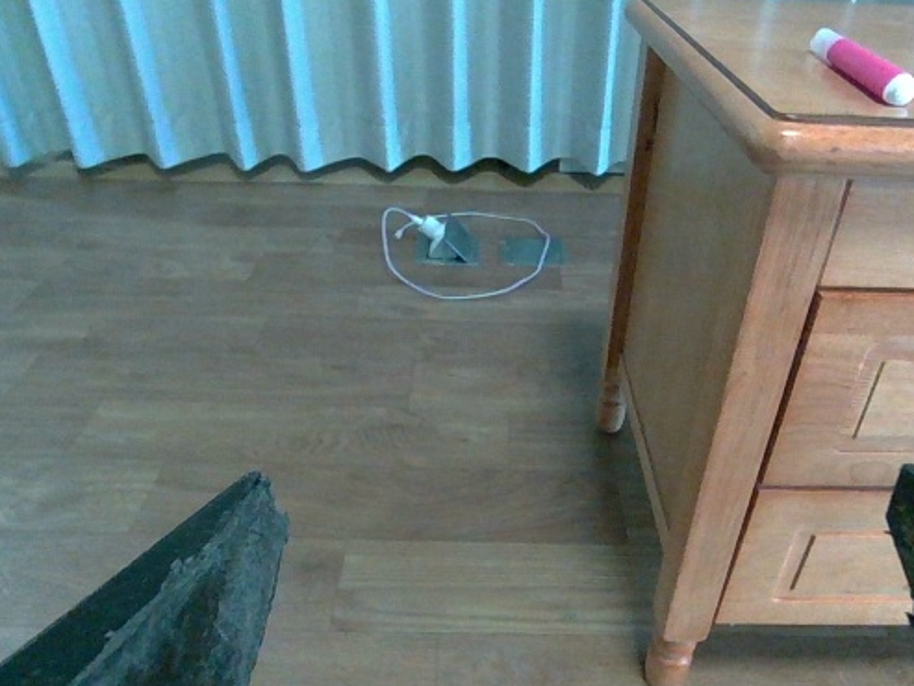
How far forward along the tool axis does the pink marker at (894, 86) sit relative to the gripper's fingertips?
30.0 centimeters.
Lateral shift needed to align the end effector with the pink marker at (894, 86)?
Roughly 18.3 centimeters right for the pink marker at (894, 86).
